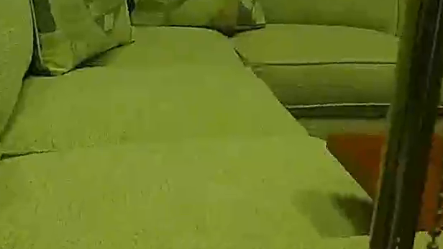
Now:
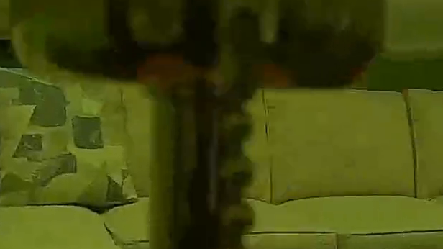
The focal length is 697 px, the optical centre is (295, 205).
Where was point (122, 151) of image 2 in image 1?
out of view
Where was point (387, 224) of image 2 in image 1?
out of view
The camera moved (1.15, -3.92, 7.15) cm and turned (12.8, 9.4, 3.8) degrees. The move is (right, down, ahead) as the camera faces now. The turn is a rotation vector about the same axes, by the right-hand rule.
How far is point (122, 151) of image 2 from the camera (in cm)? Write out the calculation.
In image 1: out of view, so can't triangulate
Estimated depth ≈ 224.1 cm
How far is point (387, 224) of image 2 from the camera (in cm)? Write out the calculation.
In image 1: out of view, so can't triangulate
Estimated depth ≈ 235.7 cm
